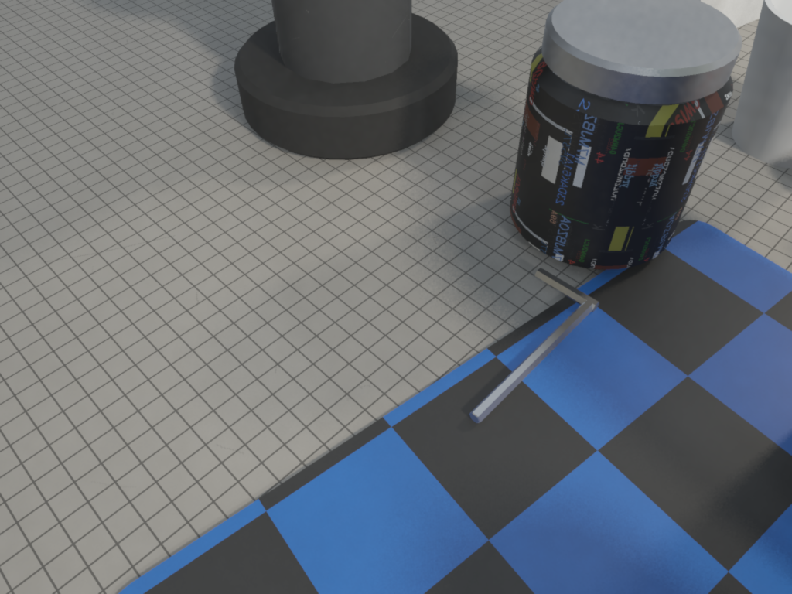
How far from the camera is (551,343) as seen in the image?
0.878 feet

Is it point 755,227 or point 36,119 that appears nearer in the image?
point 755,227

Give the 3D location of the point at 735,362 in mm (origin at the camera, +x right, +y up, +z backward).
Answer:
(143, -28, -266)

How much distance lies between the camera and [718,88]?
0.240 m

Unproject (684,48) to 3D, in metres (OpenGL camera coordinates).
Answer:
(0.108, 0.093, -0.236)

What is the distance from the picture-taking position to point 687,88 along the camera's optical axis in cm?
23.1

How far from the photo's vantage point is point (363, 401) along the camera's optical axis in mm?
257

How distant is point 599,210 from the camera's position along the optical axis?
0.888 ft

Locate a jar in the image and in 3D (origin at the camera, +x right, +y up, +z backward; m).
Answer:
(619, 126), at (0.085, 0.065, -0.240)

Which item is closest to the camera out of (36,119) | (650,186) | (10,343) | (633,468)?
(633,468)

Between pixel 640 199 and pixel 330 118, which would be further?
pixel 330 118

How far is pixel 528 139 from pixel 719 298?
0.377ft

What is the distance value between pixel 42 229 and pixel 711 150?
377mm

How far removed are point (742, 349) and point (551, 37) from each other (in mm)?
154

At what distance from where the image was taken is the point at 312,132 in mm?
353

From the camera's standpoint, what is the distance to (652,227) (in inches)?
11.00

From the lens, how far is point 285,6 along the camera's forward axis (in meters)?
0.339

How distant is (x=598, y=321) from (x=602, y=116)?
0.091 metres
